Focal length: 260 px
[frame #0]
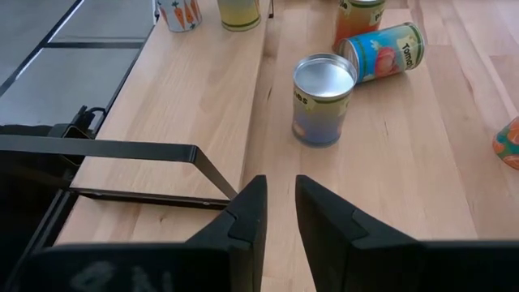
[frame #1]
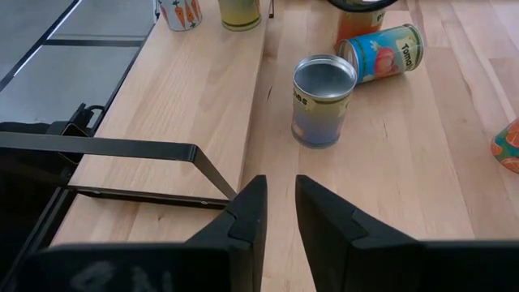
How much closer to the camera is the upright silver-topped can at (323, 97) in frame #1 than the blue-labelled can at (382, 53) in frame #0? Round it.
0.08 m.
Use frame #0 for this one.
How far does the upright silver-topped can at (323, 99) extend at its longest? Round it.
Roughly 0.11 m.
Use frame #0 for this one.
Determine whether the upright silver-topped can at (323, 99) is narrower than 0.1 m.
Yes.
